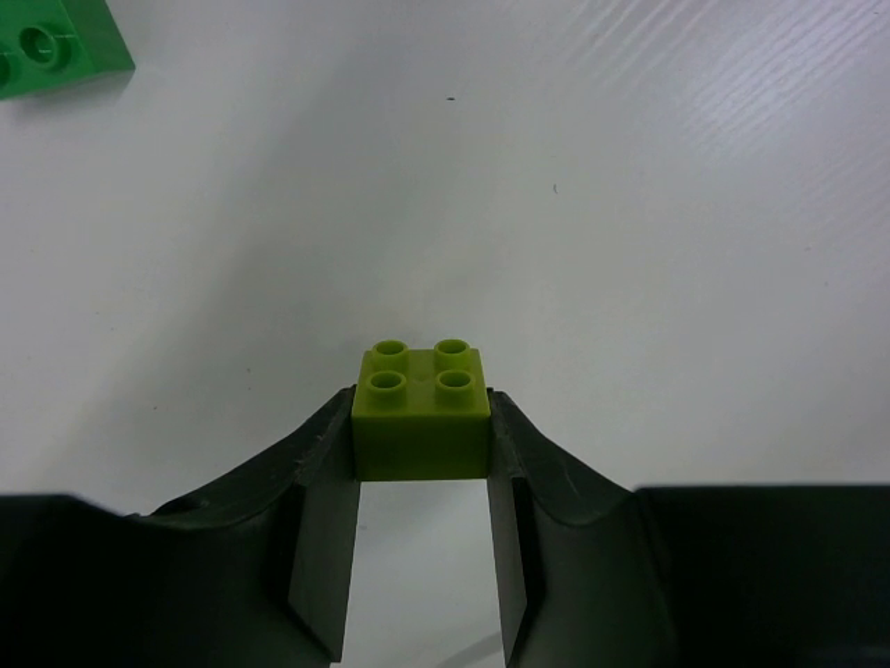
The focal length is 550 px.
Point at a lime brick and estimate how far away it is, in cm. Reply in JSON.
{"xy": [422, 414], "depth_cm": 12.8}
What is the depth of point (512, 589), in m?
0.090
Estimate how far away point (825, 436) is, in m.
0.209
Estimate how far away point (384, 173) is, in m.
0.159
